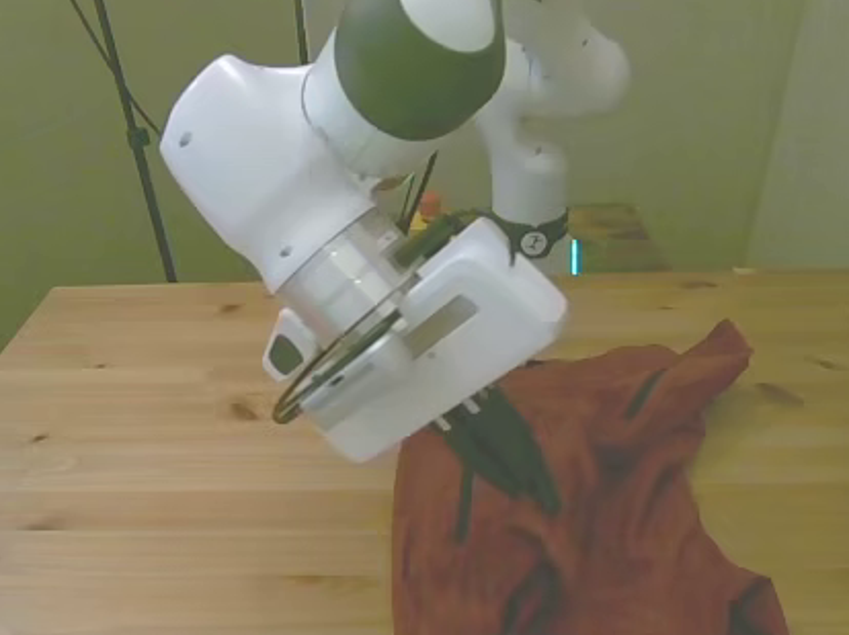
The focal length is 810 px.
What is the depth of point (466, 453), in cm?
52.9
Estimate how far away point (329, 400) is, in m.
0.55
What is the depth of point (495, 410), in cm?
50.9
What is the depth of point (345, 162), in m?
0.51
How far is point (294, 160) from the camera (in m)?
0.47
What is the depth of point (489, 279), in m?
0.45
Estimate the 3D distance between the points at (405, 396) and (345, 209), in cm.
12.5
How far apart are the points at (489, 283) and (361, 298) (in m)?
0.08
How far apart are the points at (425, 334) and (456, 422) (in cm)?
6.7
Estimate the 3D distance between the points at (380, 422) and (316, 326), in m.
0.09
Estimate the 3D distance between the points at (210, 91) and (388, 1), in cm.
11.4
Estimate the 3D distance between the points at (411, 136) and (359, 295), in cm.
9.9
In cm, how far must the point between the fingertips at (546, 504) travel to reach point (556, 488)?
1.3
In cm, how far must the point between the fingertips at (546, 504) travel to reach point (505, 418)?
6.9
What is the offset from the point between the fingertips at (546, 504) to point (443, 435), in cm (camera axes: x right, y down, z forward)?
-6.8, -4.7, -0.5
